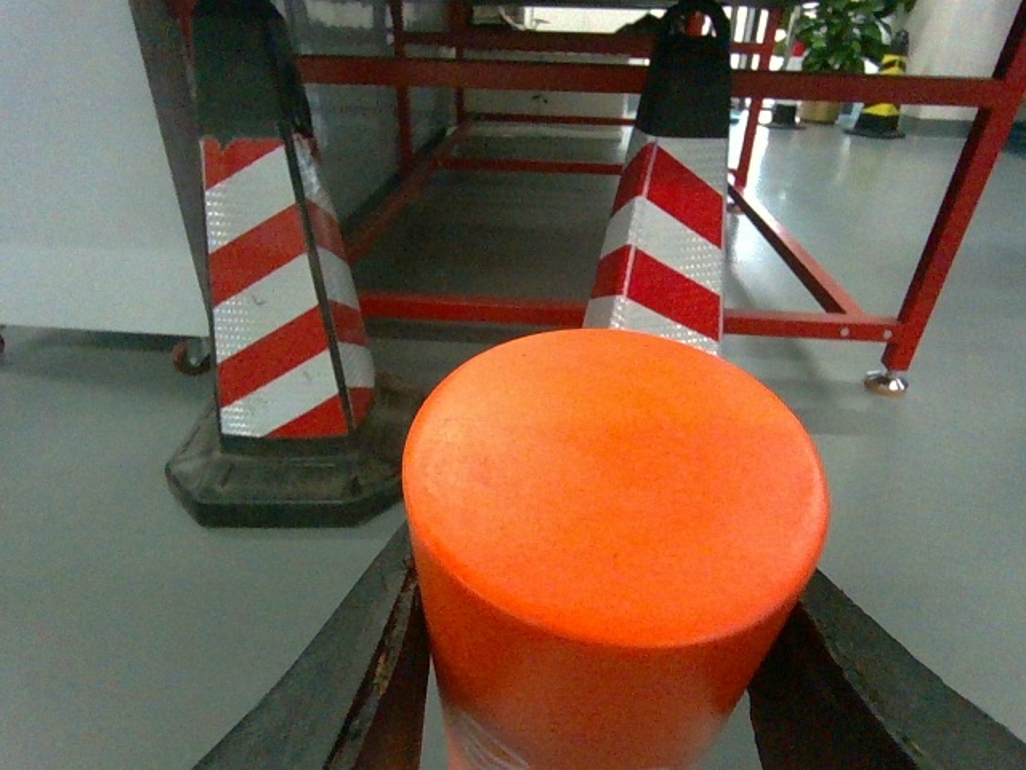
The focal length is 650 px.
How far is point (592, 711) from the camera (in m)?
0.066
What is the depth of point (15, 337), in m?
1.389
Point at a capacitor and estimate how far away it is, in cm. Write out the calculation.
Pixel: (618, 482)
Opposite edges: (412, 549), (823, 549)
Size in the image = 823 - 412 = 411 px
Real size ≈ 4.1 cm
Distance = focal length * real size / size in the image = 650 * 4.1 / 411 = 6.5 cm
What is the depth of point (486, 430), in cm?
6.8
